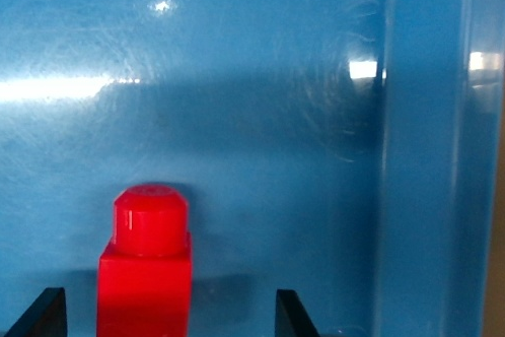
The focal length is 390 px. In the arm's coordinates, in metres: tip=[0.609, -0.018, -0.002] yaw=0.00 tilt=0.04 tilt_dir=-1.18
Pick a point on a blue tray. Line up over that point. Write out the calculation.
Blue tray: pixel (298, 72)
Where the gripper would land: (170, 316)
Offset right in the picture: about 0.052 m
Offset up in the picture: about 0.098 m
Picture right, in the arm's axes = (cos(yaw), sin(yaw)) = (cos(0.00), sin(0.00)) = (1.000, 0.000)
Picture up, in the arm's axes = (-sin(yaw), cos(yaw)) = (0.000, 1.000)
Move = offset right * picture right + offset up * picture up = 0.052 * (1.000, 0.000) + 0.098 * (0.000, 1.000) = (0.052, 0.098) m
Goal = tip + move = (0.609, -0.018) + (0.052, 0.098) = (0.661, 0.080) m
Distance to move = sqrt(0.052^2 + 0.098^2) = 0.111 m
Lined up before moving (within 0.02 m)? 0.111 >= 0.02, so no
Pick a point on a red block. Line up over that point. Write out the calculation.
Red block: pixel (145, 262)
Where the gripper would land: (170, 316)
Offset right in the picture: about -0.005 m
Offset up in the picture: about 0.037 m
Picture right, in the arm's axes = (cos(yaw), sin(yaw)) = (cos(0.00), sin(0.00)) = (1.000, 0.000)
Picture up, in the arm's axes = (-sin(yaw), cos(yaw)) = (0.000, 1.000)
Move = offset right * picture right + offset up * picture up = -0.005 * (1.000, 0.000) + 0.037 * (0.000, 1.000) = (-0.005, 0.037) m
Goal = tip + move = (0.609, -0.018) + (-0.005, 0.037) = (0.604, 0.019) m
Distance to move = sqrt((-0.005)^2 + 0.037^2) = 0.037 m
Lined up before moving (within 0.02 m)? 0.037 >= 0.02, so no
